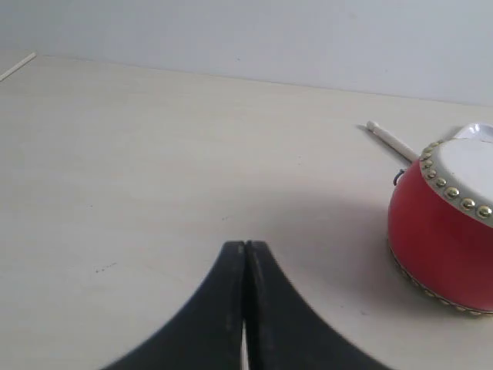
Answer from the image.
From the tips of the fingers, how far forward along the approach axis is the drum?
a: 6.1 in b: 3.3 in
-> a
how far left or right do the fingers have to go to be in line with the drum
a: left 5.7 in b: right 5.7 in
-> b
